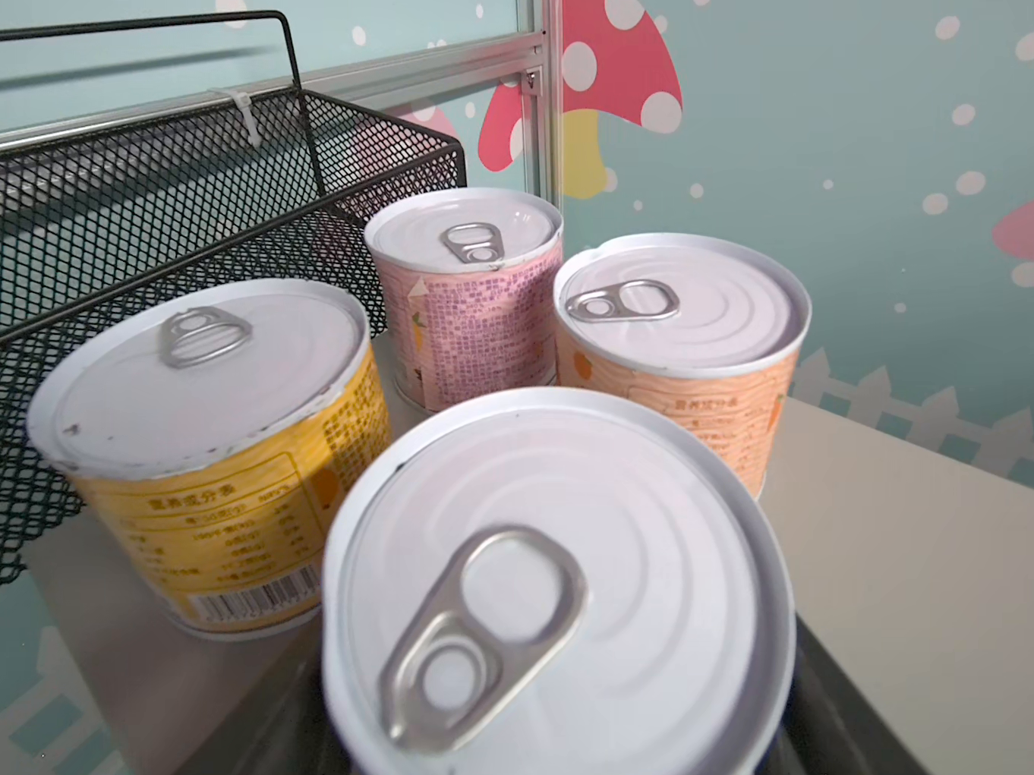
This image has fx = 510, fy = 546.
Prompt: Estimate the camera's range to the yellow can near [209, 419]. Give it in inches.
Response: It's roughly 4.4 inches from the lens.

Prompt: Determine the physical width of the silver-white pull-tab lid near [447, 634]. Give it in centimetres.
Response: Best guess: 1.9 centimetres.

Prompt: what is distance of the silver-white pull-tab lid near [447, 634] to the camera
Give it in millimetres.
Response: Somewhere near 75 millimetres.

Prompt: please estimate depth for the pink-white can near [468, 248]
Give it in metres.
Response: It's roughly 0.181 metres from the lens.

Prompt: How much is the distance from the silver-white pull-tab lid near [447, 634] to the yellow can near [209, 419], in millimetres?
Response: I get 75 millimetres.

